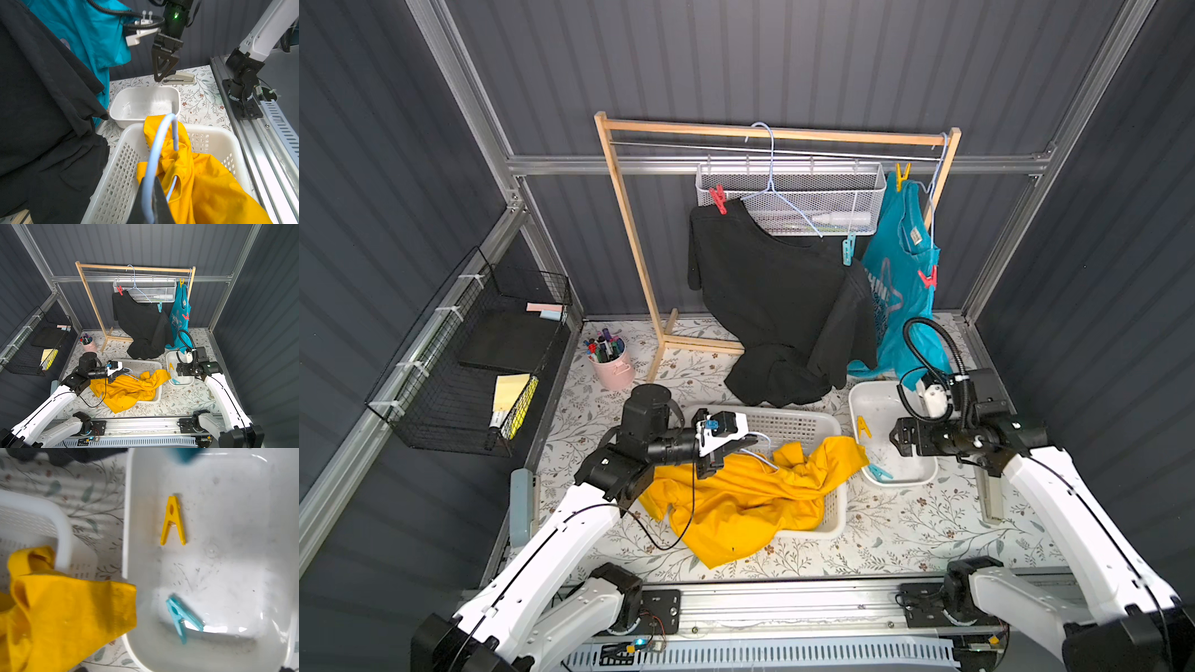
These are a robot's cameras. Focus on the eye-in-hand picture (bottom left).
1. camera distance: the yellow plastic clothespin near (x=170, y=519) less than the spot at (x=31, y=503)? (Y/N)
N.
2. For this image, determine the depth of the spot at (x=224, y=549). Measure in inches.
About 9.2 in.
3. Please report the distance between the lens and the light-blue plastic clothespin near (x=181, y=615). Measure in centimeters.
About 24.4 cm.
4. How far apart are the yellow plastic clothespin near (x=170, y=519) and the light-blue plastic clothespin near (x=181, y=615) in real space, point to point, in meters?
About 0.113 m.
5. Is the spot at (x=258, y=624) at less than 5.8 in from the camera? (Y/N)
N.
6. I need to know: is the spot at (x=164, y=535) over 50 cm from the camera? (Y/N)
N.
